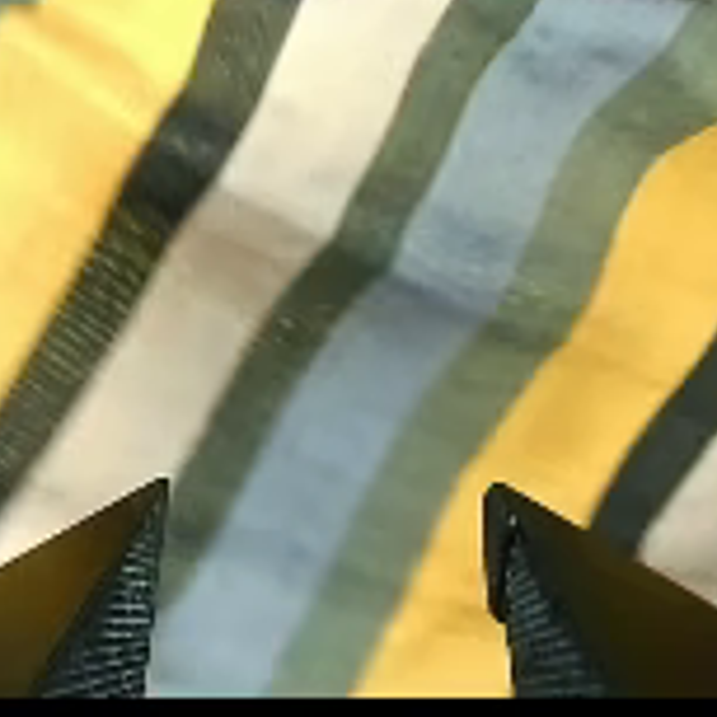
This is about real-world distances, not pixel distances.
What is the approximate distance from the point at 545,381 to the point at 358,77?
0.259ft

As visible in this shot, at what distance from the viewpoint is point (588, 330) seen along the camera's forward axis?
0.824 ft

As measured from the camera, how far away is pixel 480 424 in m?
0.249

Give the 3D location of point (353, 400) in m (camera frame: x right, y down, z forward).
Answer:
(-0.001, 0.009, 0.242)

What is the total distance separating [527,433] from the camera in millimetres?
253

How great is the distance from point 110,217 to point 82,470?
53 millimetres

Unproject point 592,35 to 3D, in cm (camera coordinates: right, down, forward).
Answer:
(4.8, -6.6, 23.1)

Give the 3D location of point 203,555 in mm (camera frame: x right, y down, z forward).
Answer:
(-33, 42, 240)

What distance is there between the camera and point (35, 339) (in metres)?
0.225

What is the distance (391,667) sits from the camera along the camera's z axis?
0.254 meters

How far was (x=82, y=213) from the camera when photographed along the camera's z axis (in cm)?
22.2

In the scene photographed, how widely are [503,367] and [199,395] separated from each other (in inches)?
2.64

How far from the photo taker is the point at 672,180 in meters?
0.246

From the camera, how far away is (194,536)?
0.239 meters

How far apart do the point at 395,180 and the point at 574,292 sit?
0.156ft

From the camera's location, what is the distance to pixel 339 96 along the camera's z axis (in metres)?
0.225

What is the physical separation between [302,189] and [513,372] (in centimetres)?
6.2

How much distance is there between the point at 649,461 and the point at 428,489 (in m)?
0.053
